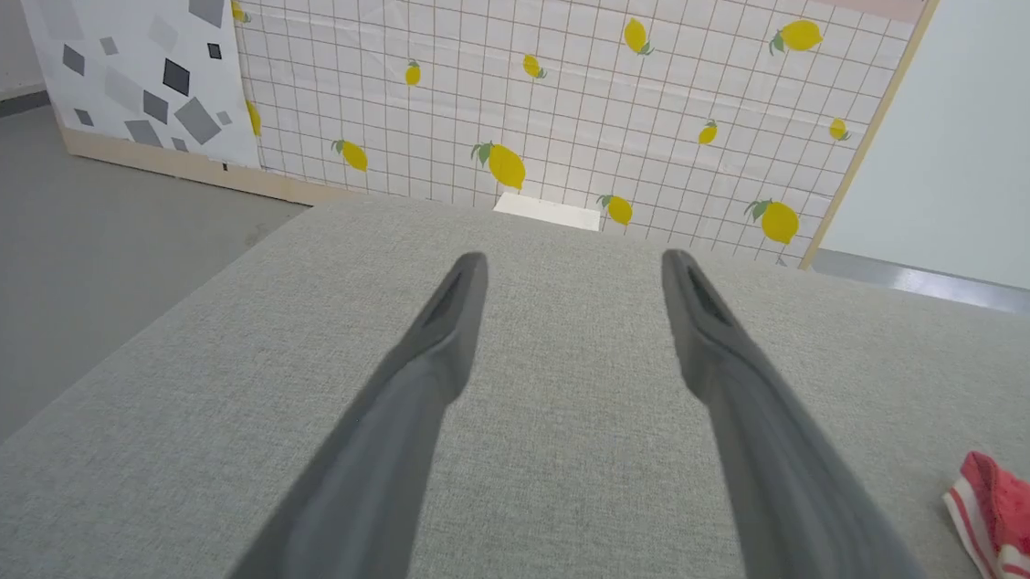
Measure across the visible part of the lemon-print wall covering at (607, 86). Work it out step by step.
True size ≈ 124.7 cm
Edge pixels: (239, 21), (863, 132)
Size in pixels = √((863 - 239)² + (132 - 21)²) = 634 px
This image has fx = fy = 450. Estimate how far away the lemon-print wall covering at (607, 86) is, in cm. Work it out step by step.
Distance from the camera = focal length × true size / size in pixels = 450 × 124.7 / 634 = 88.5 cm
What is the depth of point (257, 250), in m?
0.376
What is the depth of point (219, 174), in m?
1.073
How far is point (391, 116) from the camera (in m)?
0.943
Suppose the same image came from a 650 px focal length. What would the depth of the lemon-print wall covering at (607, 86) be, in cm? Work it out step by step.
Distance from the camera = focal length × true size / size in pixels = 650 × 124.7 / 634 = 127.8 cm
